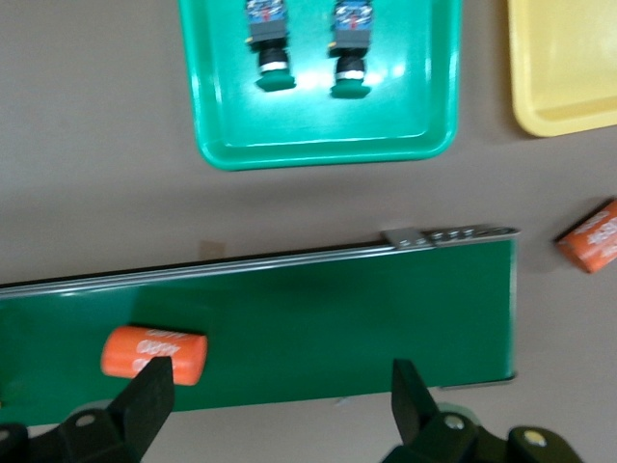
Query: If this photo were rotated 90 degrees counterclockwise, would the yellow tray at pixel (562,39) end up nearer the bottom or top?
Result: Top.
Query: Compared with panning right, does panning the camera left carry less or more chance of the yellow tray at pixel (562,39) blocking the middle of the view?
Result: Less.
